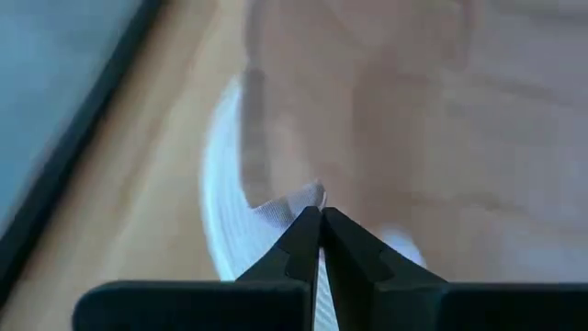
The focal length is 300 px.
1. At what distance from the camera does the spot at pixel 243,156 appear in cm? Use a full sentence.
The distance between the camera and the spot at pixel 243,156 comes out to 25.0 centimeters.
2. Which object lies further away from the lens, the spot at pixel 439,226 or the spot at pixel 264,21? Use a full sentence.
Of the spot at pixel 439,226 and the spot at pixel 264,21, the more remote from the camera is the spot at pixel 264,21.
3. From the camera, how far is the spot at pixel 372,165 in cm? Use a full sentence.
The photo places the spot at pixel 372,165 at a depth of 25.4 centimeters.
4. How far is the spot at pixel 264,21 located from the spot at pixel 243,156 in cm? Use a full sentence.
The distance from the spot at pixel 264,21 to the spot at pixel 243,156 is 14.7 centimeters.
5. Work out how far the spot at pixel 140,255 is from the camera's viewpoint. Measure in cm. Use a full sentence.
From the viewpoint of this photo, the spot at pixel 140,255 is 23.2 centimeters away.
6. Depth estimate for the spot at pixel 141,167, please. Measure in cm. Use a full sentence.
In this image, the depth of the spot at pixel 141,167 is roughly 25.2 centimeters.
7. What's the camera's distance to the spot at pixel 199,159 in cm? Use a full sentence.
The distance from the camera to the spot at pixel 199,159 is 25.4 centimeters.
